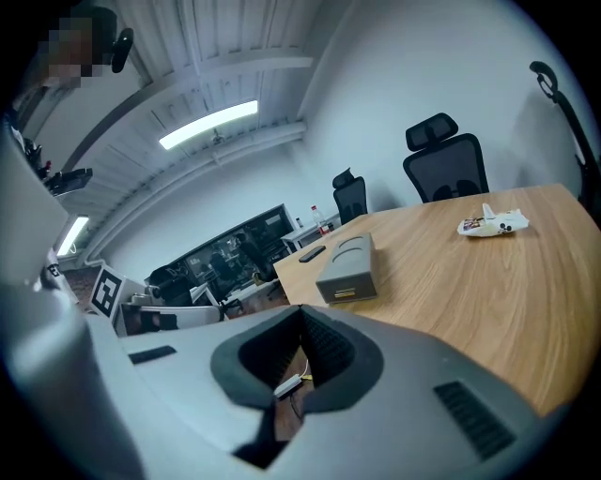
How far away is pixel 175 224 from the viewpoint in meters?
2.292

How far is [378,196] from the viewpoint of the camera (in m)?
1.695

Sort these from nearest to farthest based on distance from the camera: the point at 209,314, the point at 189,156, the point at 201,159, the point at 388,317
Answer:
the point at 209,314 < the point at 388,317 < the point at 201,159 < the point at 189,156

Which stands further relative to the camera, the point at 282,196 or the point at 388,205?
the point at 282,196

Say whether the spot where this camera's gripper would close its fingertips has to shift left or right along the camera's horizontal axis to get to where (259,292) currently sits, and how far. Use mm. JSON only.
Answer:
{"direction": "left", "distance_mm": 789}

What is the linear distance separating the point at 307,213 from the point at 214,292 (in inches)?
90.83

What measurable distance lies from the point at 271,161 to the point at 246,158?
0.534 metres

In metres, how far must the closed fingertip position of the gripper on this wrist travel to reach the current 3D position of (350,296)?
0.202

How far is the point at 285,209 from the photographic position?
2880 millimetres

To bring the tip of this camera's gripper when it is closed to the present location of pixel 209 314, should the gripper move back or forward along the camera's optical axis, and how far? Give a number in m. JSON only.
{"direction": "forward", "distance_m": 0.041}

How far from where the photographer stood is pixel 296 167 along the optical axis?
2.888 meters

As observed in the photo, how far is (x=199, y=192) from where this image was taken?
240.5 cm

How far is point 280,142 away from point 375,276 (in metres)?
2.844

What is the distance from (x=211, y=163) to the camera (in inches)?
79.11

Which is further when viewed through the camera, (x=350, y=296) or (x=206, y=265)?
(x=206, y=265)

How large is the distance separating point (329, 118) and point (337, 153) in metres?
0.540

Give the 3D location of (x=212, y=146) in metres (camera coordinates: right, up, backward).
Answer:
(-1.734, 1.817, -2.252)

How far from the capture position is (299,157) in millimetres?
2618

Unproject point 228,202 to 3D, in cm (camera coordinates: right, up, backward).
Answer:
(-141.5, 69.8, -258.0)

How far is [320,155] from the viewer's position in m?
2.321

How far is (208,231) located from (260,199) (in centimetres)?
121.1

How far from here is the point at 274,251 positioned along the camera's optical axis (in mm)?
2954

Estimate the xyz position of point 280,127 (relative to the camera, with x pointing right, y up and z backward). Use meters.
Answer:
(-0.351, 1.935, -2.100)

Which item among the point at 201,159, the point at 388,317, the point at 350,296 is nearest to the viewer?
the point at 388,317

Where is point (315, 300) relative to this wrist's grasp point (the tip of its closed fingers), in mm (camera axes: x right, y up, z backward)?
(45, -109, -242)

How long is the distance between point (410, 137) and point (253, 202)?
2.633 meters

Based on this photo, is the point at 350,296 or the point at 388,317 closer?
the point at 388,317
